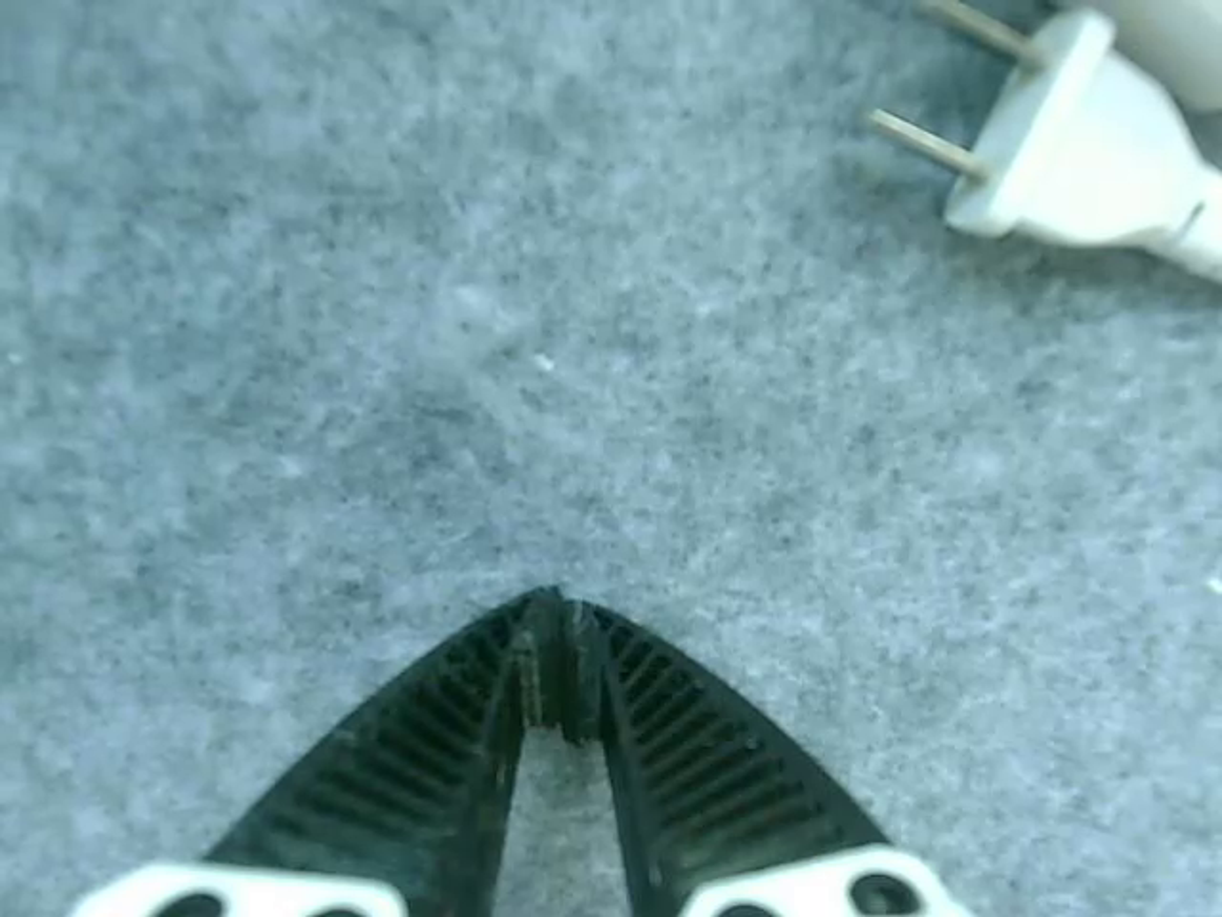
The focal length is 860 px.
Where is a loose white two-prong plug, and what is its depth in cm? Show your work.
Position in the image: (1079, 144)
Edges: (994, 236), (1173, 102)
Size in the image = √((1173 − 994)² + (236 − 102)²) = 224 px
Physical size ≈ 2.4 cm
Depth = focal length × physical size / size in the image = 860 × 2.4 / 224 = 9.2 cm
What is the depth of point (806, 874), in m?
0.072
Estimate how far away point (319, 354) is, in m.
0.108
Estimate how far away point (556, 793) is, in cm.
12.3
